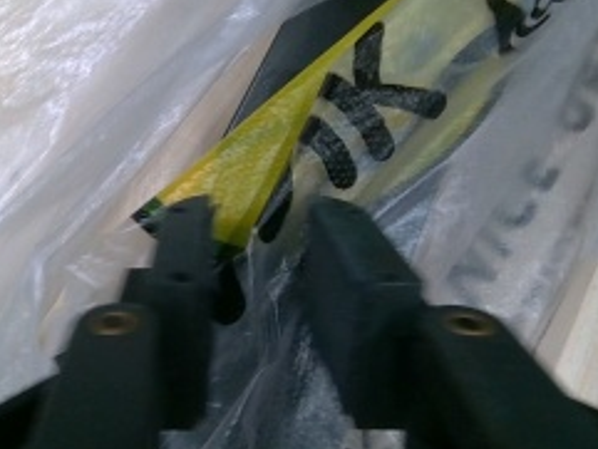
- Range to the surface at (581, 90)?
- 19.3 centimeters from the camera.
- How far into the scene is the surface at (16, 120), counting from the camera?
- Roughly 17.9 centimeters.
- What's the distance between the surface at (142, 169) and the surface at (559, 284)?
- That's roughly 13.7 centimeters.
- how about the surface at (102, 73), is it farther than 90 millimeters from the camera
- yes
